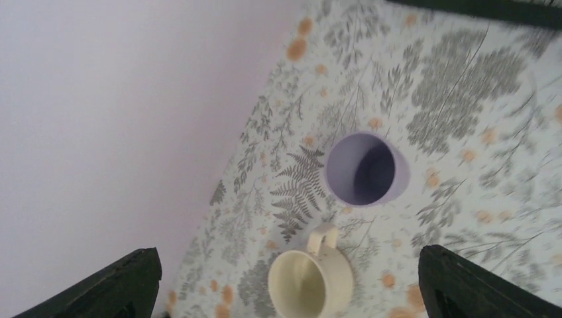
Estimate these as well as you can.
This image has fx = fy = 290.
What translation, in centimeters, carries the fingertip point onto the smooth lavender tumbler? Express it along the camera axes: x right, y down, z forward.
(10.7, -1.8, 27.8)
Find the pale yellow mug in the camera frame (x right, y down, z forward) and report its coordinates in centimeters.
(4.3, 17.0, 42.2)
